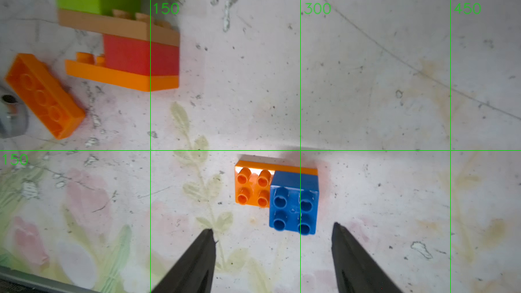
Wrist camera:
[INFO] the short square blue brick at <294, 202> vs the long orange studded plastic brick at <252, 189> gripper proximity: short square blue brick
